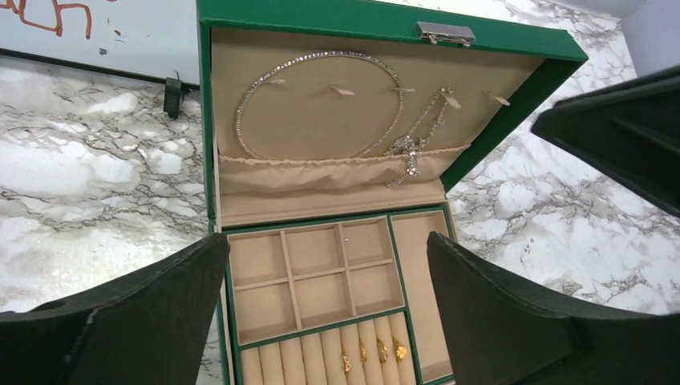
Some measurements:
Input: how much distance between gripper fingers and the box at (326, 72)
Round it.
Output: 0.10 meters
